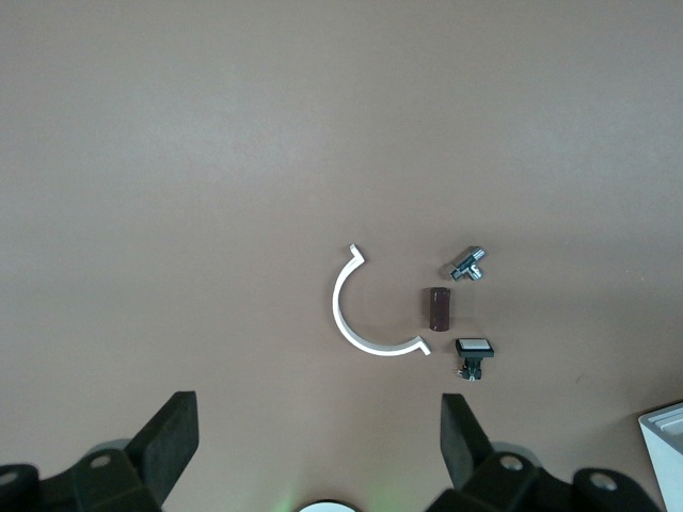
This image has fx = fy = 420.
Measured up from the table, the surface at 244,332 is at 0.000m.
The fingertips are 0.461m off the table.
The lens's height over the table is 0.609m.
